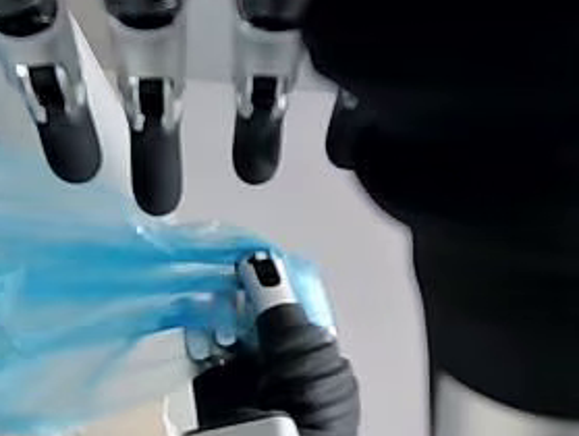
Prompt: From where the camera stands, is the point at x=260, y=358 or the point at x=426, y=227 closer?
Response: The point at x=426, y=227.

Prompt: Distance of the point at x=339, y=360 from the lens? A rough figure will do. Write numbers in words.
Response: Two hundred fifty-four millimetres.

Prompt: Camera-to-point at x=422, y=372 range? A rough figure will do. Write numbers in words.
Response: One thousand two hundred eighteen millimetres.

